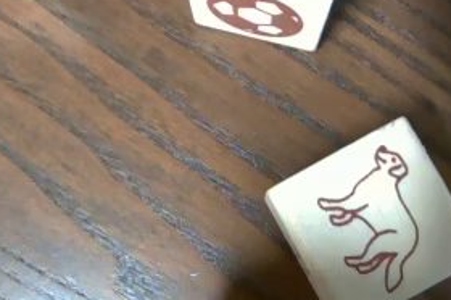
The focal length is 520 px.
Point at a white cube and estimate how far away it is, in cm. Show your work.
Location: (379, 234)
Opposite edges: (333, 153), (412, 295)
Size in the image = sqrt((412 - 333)^2 + (295 - 153)^2) = 162 px
Physical size: about 3.0 cm
Depth = focal length * physical size / size in the image = 520 * 3.0 / 162 = 9.6 cm
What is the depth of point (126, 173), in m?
0.128
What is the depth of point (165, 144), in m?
0.128
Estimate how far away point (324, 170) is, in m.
0.097
